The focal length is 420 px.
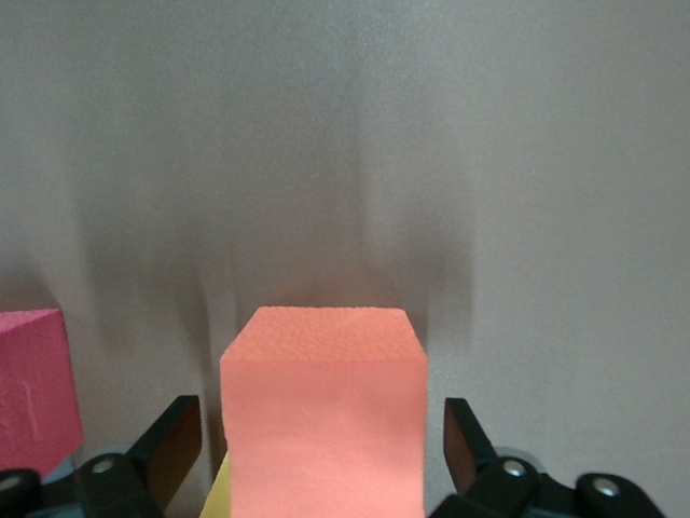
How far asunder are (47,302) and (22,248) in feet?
0.08

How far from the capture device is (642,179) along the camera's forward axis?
0.555ft

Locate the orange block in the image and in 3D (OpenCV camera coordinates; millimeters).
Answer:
[323,416], at (-7, 42, 114)

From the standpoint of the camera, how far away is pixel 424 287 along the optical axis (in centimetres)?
17.4

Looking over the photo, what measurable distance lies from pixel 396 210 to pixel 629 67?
107 mm

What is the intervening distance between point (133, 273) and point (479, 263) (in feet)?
0.47

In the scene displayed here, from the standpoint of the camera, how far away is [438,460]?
7.32 inches

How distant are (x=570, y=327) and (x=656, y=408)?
2.20 inches

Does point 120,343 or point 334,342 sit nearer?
point 334,342

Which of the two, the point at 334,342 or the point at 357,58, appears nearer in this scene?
the point at 334,342

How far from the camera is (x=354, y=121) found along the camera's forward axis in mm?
164

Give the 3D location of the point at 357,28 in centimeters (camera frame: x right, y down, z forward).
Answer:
(0.3, -9.0, 15.9)

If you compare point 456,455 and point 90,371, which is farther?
point 90,371

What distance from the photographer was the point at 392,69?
0.529 feet

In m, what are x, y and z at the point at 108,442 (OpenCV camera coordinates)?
(-0.106, 0.079, 0.183)

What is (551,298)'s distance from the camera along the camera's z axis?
0.18m

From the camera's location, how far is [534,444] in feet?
0.61

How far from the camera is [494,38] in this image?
0.16 metres
